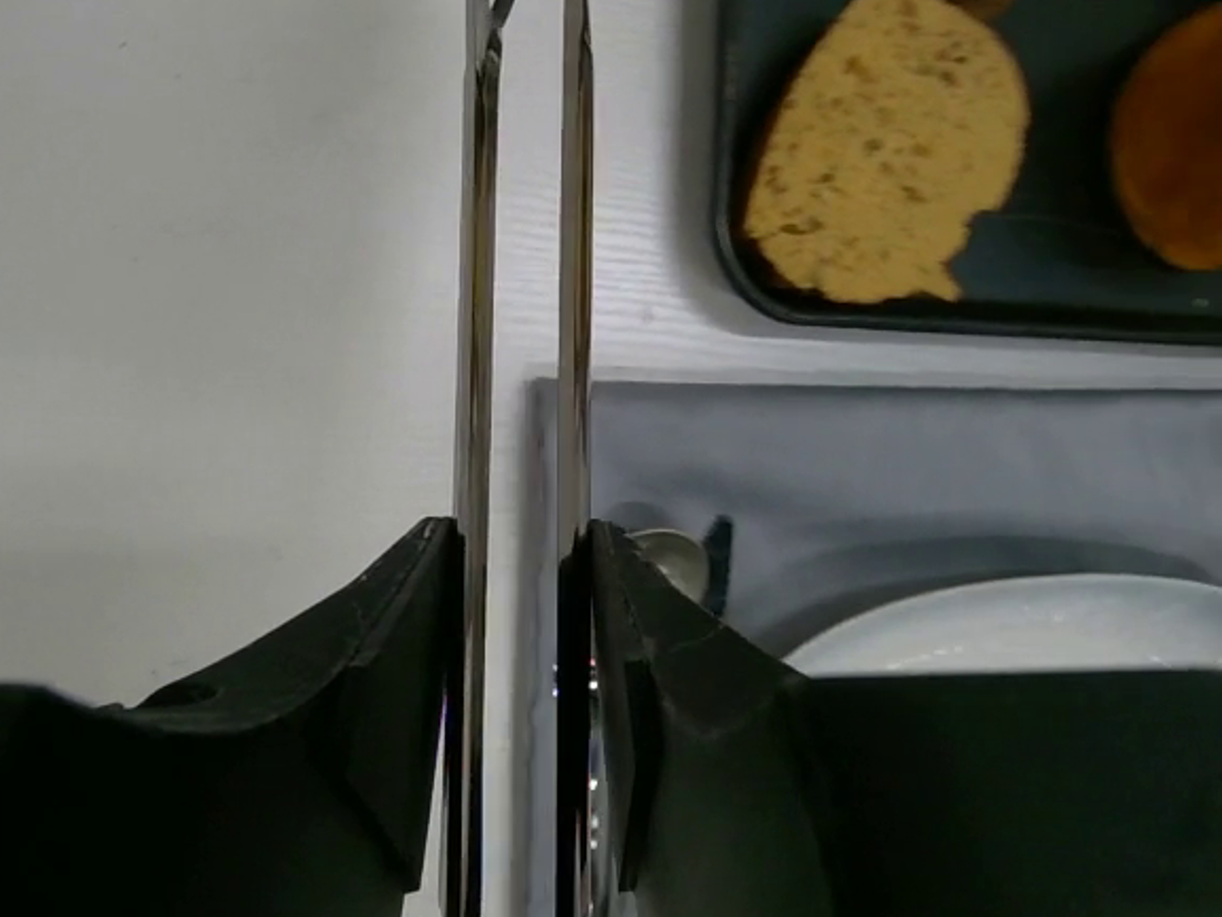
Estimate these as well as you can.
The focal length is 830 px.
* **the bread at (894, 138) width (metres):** 0.09
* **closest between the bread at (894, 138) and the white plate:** bread
